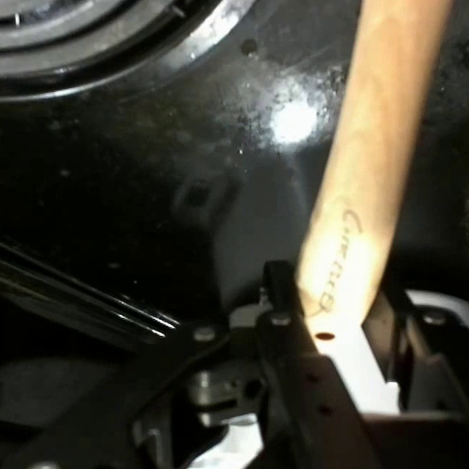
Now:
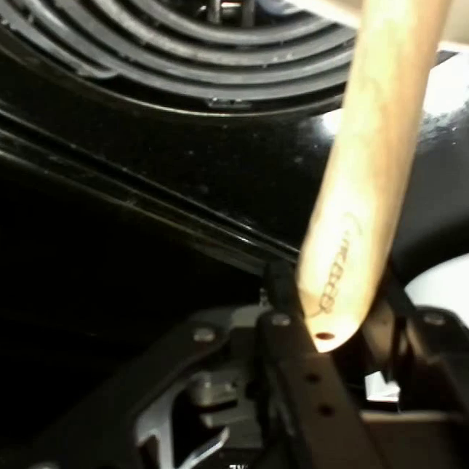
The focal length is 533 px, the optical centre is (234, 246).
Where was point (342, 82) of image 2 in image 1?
[72, 62]
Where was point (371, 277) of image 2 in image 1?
moved
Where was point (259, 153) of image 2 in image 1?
[11, 159]
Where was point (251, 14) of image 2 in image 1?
out of view
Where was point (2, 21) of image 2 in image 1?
out of view
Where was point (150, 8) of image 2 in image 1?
out of view
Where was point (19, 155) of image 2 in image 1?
out of view
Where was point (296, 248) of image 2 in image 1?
[99, 290]
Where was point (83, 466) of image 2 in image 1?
on the gripper
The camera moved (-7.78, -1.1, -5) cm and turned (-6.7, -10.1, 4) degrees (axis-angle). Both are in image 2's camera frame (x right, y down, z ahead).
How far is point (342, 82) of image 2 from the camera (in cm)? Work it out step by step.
Same point in image 1: (72, 62)
Lens distortion: small
With the camera's turn undone = (72, 62) rotated by (6.7, 10.1, -4) degrees = (151, 7)
Shift in x = 151 - 342 = -191 px
Pixels from centre = 151 - 234 = -83 px
Depth = (focal length · move right - pixels from centre · move ahead) / shift = (533 · (-7.78) - (-83) · (-5)) / (-191) = (-4146.74 - 415) / (-191) = -4561.74 / (-191) = 23.9 cm
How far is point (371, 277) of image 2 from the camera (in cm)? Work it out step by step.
Same point in image 1: it moved, so can't triangulate
Depth ≈ 14.8 cm
